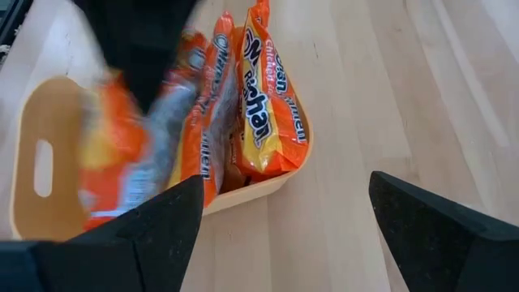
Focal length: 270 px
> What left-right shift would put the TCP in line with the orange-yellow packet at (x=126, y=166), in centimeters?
The lateral move that lines the hand up with the orange-yellow packet at (x=126, y=166) is 8.0 centimeters left.
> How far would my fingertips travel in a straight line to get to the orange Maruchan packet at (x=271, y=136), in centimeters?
The gap between the jaw tips and the orange Maruchan packet at (x=271, y=136) is about 5.9 centimeters.
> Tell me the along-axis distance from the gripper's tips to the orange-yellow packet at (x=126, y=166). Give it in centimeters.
Projected onto the approach axis, the distance from the fingertips to the orange-yellow packet at (x=126, y=166) comes to 2.9 centimeters.
